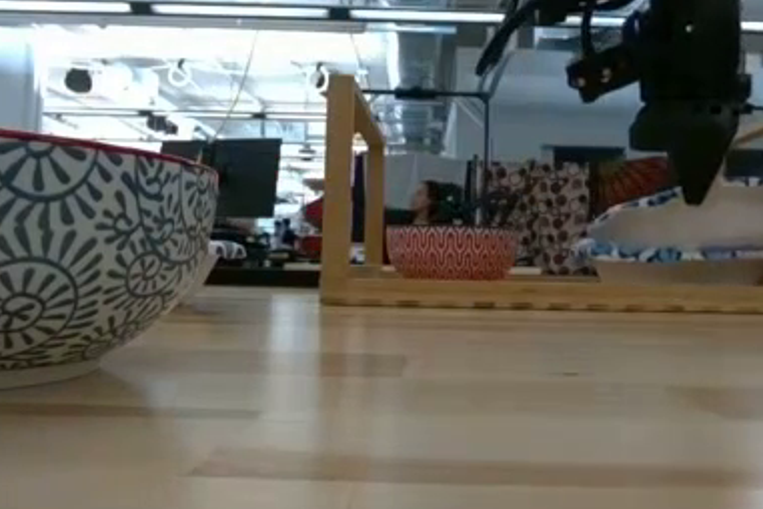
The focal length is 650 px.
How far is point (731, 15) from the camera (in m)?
0.40
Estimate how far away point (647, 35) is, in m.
0.42
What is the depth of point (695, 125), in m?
0.37
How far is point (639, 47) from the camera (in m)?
0.43
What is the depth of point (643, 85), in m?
0.43
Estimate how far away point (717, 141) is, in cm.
36.6
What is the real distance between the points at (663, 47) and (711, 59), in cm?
3.0
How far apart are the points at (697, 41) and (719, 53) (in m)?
0.02
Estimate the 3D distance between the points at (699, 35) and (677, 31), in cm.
1.3
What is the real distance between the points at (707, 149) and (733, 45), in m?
0.09
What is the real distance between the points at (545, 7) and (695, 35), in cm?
9.5
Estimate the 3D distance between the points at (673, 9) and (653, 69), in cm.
3.9
